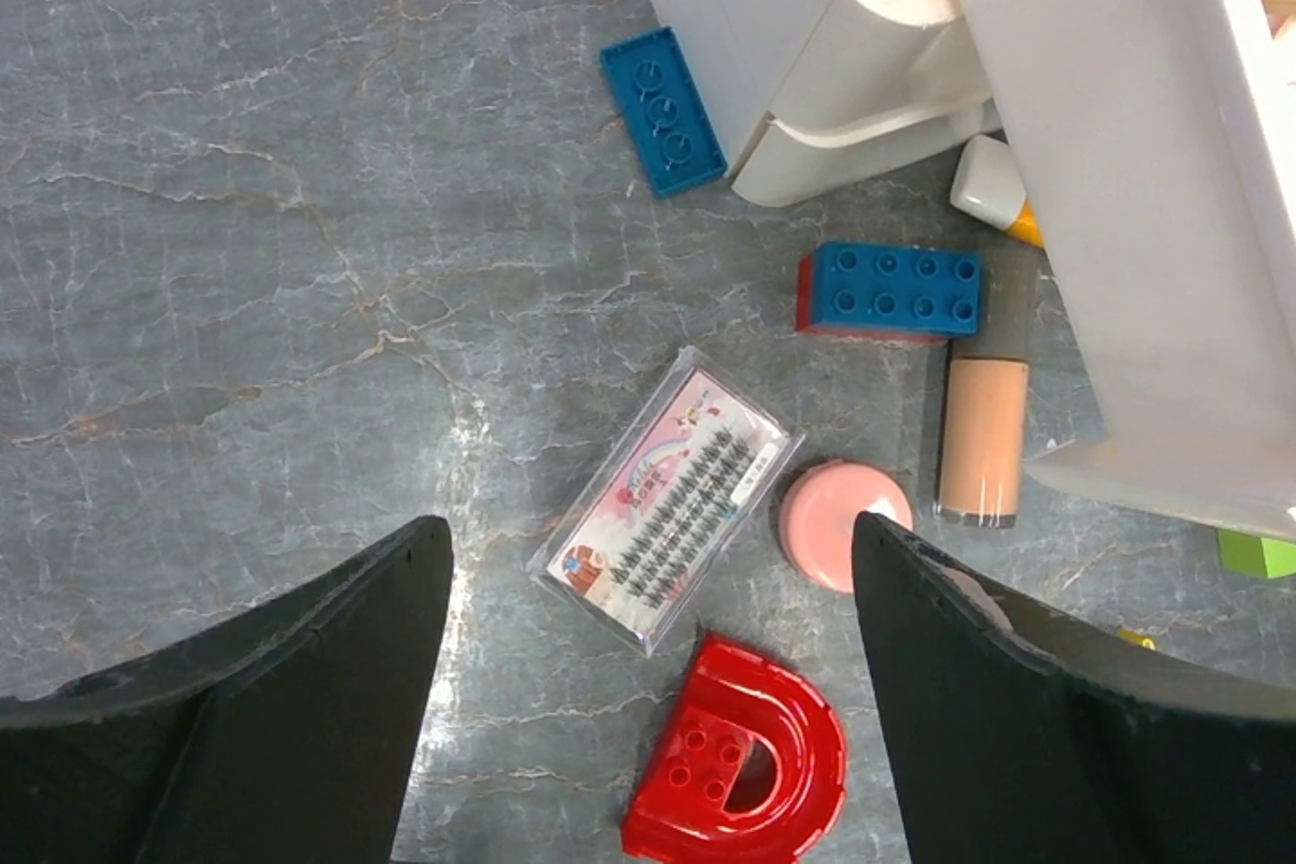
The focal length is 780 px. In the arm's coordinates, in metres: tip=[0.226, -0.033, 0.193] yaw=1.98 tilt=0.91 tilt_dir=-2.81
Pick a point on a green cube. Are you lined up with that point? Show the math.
Green cube: pixel (1259, 557)
Spot straight below the gripper: (613, 488)
Error right in the picture ≈ 0.285 m
Error up in the picture ≈ -0.034 m
Picture right, in the arm's axes = (cos(yaw), sin(yaw)) = (cos(1.98), sin(1.98)) = (-0.398, 0.917)
Picture up, in the arm's axes = (-sin(yaw), cos(yaw)) = (-0.917, -0.398)
Move = error right · picture right + error up · picture up = 0.285 · (-0.398, 0.917) + (-0.034) · (-0.917, -0.398) = (-0.082, 0.275) m
Target = tip + move = (0.226, -0.033) + (-0.082, 0.275) = (0.144, 0.242) m
Distance to move = √((-0.082)² + 0.275²) = 0.287 m
Lined up (within 0.02 m)? 0.287 ≥ 0.02, so no
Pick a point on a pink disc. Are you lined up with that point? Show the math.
Pink disc: pixel (839, 490)
Spot straight below the gripper: (613, 488)
Error right in the picture ≈ 0.094 m
Error up in the picture ≈ -0.002 m
Picture right, in the arm's axes = (cos(yaw), sin(yaw)) = (cos(1.98), sin(1.98)) = (-0.398, 0.917)
Picture up, in the arm's axes = (-sin(yaw), cos(yaw)) = (-0.917, -0.398)
Move = error right · picture right + error up · picture up = 0.094 · (-0.398, 0.917) + (-0.002) · (-0.917, -0.398) = (-0.036, 0.087) m
Target = tip + move = (0.226, -0.033) + (-0.036, 0.087) = (0.190, 0.054) m
Distance to move = √((-0.036)² + 0.087²) = 0.094 m
Lined up (within 0.02 m)? 0.094 ≥ 0.02, so no
